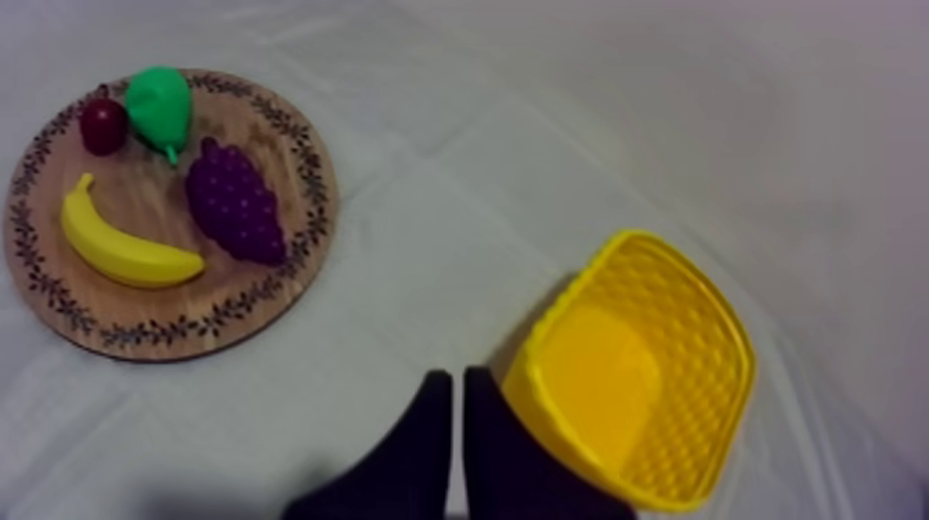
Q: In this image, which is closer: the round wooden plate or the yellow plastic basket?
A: The round wooden plate is nearer.
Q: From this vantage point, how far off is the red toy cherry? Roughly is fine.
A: Around 37 cm.
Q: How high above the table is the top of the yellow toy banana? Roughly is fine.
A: Its top is 3 cm up.
